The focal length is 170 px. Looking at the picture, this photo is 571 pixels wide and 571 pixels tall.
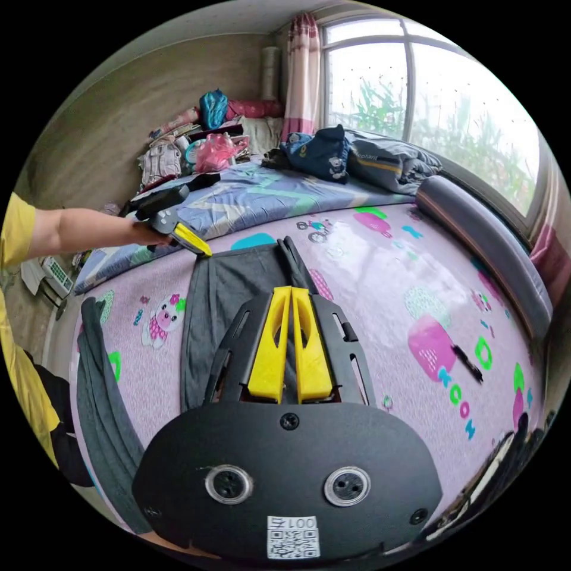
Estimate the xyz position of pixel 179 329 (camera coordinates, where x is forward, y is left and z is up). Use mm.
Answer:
(308, 229, -82)

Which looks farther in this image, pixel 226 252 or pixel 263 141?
pixel 263 141

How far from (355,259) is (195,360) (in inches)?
17.53

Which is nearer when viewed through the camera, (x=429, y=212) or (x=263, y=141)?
(x=429, y=212)

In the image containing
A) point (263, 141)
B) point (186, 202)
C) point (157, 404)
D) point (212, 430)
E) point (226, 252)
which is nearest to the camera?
point (212, 430)

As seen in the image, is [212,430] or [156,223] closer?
[212,430]

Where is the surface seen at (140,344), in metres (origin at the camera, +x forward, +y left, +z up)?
(0.278, 0.331, -0.121)

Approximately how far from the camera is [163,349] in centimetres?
27.8

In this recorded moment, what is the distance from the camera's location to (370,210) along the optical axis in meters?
0.634

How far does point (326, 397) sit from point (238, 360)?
41 mm

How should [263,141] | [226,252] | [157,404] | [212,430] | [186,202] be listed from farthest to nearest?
[263,141], [186,202], [226,252], [157,404], [212,430]

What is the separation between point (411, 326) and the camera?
12.04 inches

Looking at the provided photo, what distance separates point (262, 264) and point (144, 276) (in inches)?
14.82

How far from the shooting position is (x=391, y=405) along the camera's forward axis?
215 millimetres

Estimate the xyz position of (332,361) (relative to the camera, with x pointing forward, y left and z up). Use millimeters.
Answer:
(69, -20, -32)

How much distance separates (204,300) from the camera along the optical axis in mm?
346

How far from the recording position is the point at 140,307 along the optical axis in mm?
337

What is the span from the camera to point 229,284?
0.376m

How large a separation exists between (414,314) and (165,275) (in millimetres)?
661

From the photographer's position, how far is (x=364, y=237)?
498mm

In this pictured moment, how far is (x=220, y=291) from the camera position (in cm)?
36.2

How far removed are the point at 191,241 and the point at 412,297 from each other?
1.847ft

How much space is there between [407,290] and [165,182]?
160.1 cm
